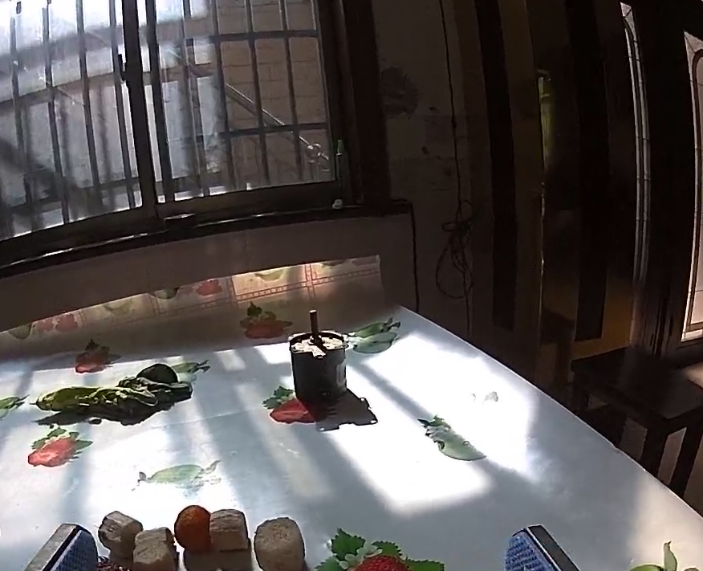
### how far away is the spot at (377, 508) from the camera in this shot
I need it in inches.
~13.1 in

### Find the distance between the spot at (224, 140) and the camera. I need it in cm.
~146.3 cm

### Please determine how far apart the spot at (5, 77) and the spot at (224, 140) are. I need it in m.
~0.769 m

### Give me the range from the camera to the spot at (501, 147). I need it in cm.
~141.4 cm

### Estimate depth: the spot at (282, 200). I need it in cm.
~149.5 cm

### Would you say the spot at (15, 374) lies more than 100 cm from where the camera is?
no

